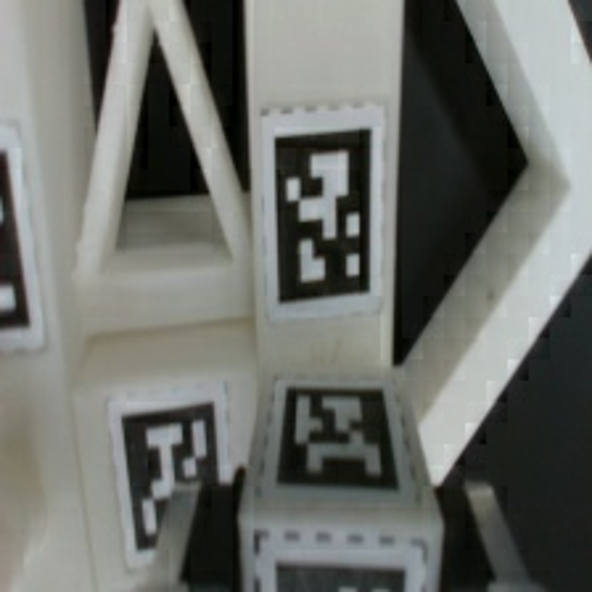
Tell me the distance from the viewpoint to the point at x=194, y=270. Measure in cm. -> Roughly 11.0 centimeters.
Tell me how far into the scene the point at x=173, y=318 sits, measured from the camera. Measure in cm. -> That's 11.1 centimeters.
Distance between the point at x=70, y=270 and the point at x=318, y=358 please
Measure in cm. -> Approximately 6.3 centimeters.
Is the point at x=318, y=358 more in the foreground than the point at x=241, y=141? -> Yes.
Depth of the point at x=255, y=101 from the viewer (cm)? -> Close to 9.8 centimeters.
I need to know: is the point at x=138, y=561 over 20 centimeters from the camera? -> No.
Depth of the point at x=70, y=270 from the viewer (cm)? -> 10.5 centimeters from the camera.
